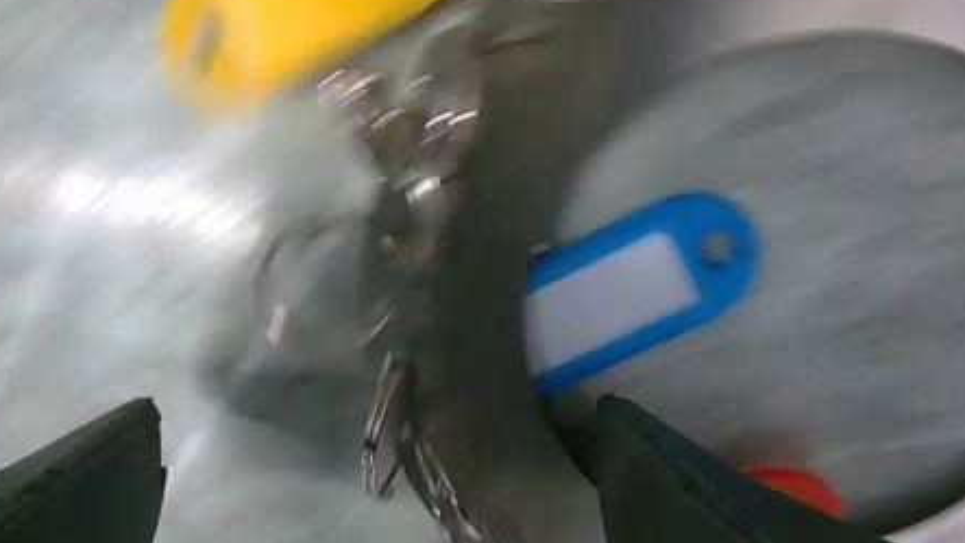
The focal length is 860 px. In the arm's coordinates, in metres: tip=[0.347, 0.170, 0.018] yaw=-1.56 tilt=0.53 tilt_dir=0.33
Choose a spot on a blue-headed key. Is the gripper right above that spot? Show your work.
Blue-headed key: pixel (637, 282)
Where the gripper would land: (382, 399)
Gap right in the picture ≈ 0.042 m
Gap up in the picture ≈ 0.027 m
Picture right, in the arm's axes = (cos(yaw), sin(yaw)) = (cos(-1.56), sin(-1.56)) = (0.011, -1.000)
Picture up, in the arm's axes = (-sin(yaw), cos(yaw)) = (1.000, 0.011)
Move = gap right × picture right + gap up × picture up = 0.042 × (0.011, -1.000) + 0.027 × (1.000, 0.011) = (0.027, -0.042) m
New position = tip + move = (0.347, 0.170) + (0.027, -0.042) = (0.374, 0.128) m
Distance to move = √(0.027² + (-0.042)²) = 0.050 m
Lined up (within 0.02 m)? 0.050 ≥ 0.02, so no
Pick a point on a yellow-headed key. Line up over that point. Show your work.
Yellow-headed key: pixel (290, 1)
Where the gripper would land: (382, 399)
Gap right in the picture ≈ -0.011 m
Gap up in the picture ≈ 0.068 m
Picture right, in the arm's axes = (cos(yaw), sin(yaw)) = (cos(-1.56), sin(-1.56)) = (0.011, -1.000)
Picture up, in the arm's axes = (-sin(yaw), cos(yaw)) = (1.000, 0.011)
Move = gap right × picture right + gap up × picture up = -0.011 × (0.011, -1.000) + 0.068 × (1.000, 0.011) = (0.068, 0.012) m
New position = tip + move = (0.347, 0.170) + (0.068, 0.012) = (0.415, 0.182) m
Distance to move = √(0.068² + 0.012²) = 0.069 m
Lined up already (within 0.02 m)? 0.069 ≥ 0.02, so no
